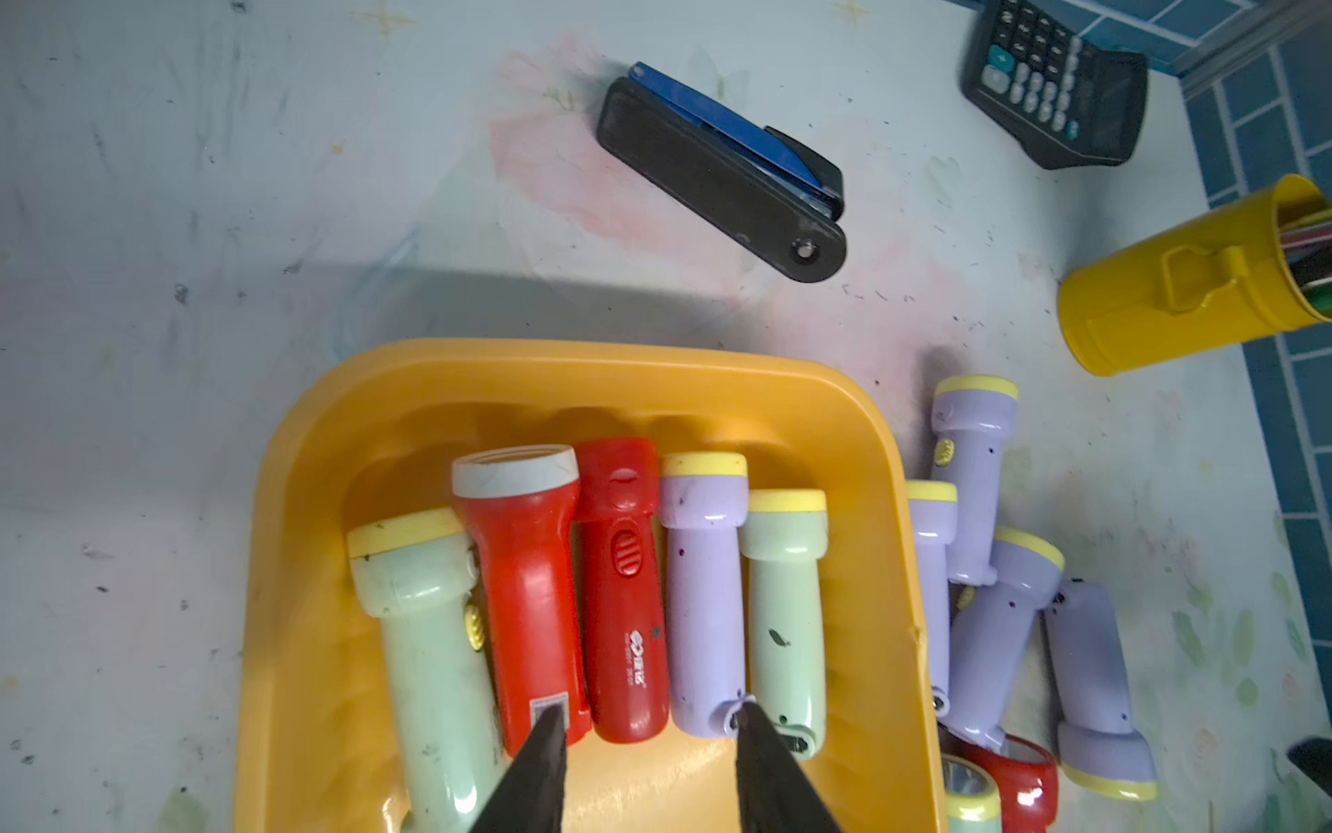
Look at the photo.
In a depth map coloured red for near and blue for far, would the yellow pencil cup at <1195, 290> be bluer than the red flashlight at <617, 464>?
Options: yes | no
yes
Which direction should the yellow pencil cup at <1195, 290> be nudged, left or right, to bring it sideways toward the red flashlight at <617, 464> in the picture?
Options: left | right
left
In a horizontally mirrored copy of this shot, the red flashlight at <617, 464> sits on which side of the yellow pencil cup at <1195, 290>, left or right?
Options: right | left
right
To get the red flashlight at <617, 464> sharp after focusing on the yellow pencil cup at <1195, 290>, would the focus have to move closer in?
Options: no | yes
yes
